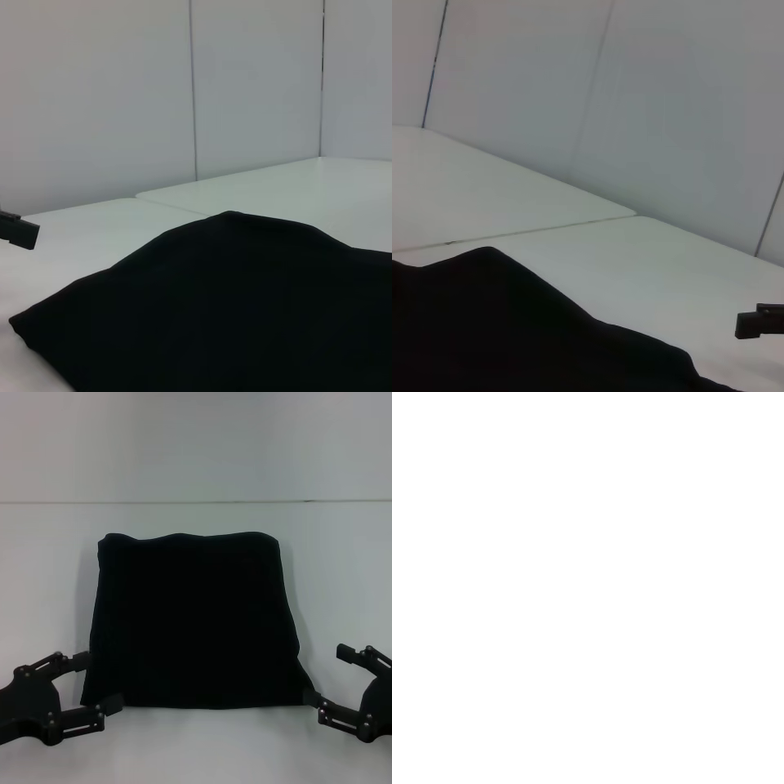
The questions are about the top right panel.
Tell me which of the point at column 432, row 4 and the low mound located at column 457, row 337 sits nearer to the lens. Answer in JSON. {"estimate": "low mound located at column 457, row 337"}
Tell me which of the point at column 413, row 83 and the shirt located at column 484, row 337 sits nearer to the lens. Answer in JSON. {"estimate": "shirt located at column 484, row 337"}
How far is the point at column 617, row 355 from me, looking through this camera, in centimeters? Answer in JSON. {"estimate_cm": 42.3}
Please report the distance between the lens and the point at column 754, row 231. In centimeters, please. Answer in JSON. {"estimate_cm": 89.3}
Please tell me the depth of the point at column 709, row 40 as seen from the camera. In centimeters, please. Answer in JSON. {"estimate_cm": 90.9}
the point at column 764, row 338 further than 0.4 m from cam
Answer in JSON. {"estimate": true}
